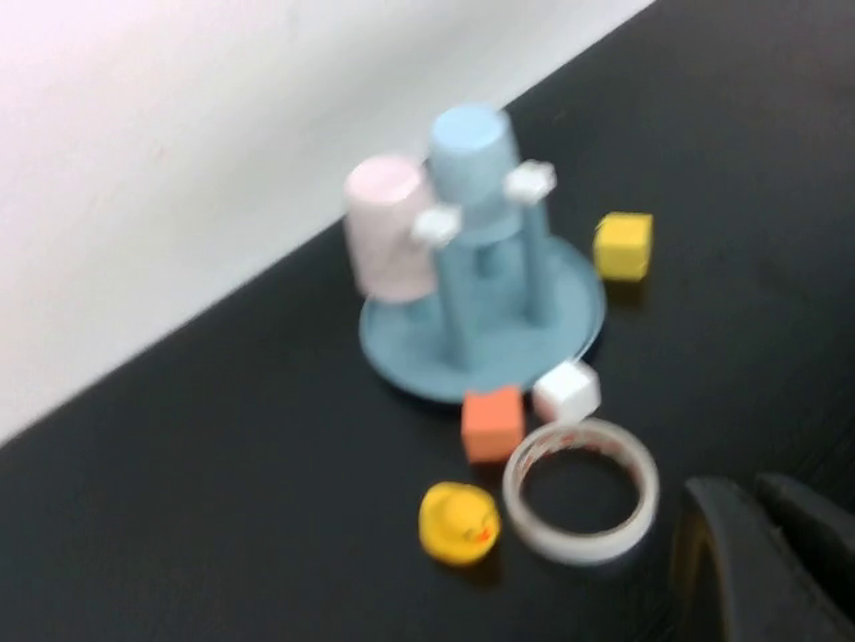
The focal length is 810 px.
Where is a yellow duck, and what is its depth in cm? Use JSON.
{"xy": [458, 515], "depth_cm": 49.2}
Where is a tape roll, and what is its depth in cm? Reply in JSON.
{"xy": [597, 435], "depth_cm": 53.1}
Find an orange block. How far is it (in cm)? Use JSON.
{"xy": [494, 424], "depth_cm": 52.9}
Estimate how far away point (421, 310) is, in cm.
65.5
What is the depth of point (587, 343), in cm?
61.1
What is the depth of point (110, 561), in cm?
53.5
